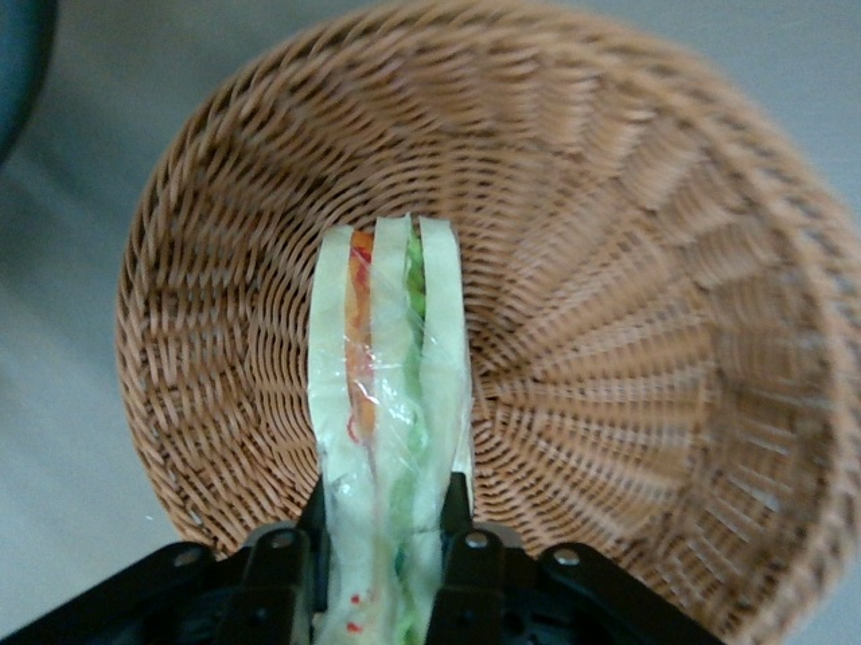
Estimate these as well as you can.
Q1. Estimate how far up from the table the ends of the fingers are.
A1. ~9.6 cm

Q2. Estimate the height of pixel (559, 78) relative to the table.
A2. ~4.5 cm

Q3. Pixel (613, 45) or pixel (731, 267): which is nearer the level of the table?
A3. Pixel (731, 267)

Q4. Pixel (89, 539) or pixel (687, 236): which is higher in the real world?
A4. Pixel (687, 236)

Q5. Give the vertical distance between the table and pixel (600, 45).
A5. ~5.6 cm

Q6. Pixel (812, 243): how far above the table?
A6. ~5.6 cm

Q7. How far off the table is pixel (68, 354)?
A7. ~0.0 cm

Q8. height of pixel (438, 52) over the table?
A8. ~4.8 cm

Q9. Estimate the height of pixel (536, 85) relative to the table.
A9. ~4.0 cm

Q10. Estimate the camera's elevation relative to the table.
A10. ~23.0 cm

